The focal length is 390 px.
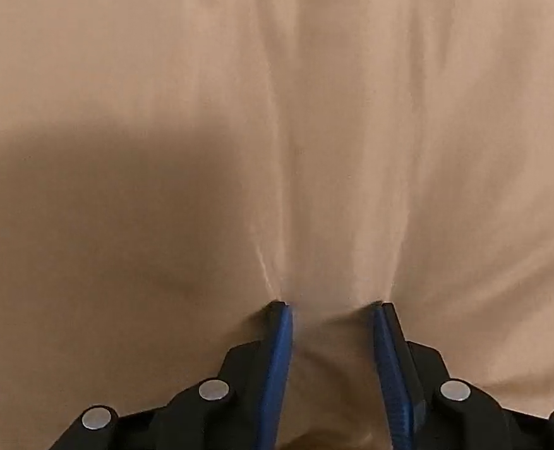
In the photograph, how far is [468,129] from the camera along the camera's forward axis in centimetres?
12.1

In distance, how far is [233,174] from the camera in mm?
123

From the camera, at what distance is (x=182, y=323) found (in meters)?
0.12

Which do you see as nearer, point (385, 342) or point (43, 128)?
point (385, 342)

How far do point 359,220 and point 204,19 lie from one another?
0.09 meters

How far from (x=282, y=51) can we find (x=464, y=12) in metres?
0.07

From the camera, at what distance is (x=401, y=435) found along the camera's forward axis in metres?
0.07

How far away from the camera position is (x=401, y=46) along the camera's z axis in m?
0.12

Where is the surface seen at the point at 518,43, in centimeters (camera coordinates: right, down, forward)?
(9.4, -7.4, 12.2)

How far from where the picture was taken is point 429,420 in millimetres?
67

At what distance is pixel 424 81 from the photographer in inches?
4.84

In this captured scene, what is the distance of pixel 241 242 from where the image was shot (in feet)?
0.40

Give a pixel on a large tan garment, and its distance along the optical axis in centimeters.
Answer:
[330, 101], 12.4 centimeters

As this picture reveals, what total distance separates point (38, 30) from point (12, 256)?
3.74 inches

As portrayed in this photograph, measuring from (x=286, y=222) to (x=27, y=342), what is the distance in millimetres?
106

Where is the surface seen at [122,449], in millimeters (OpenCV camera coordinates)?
(-33, 45, 66)
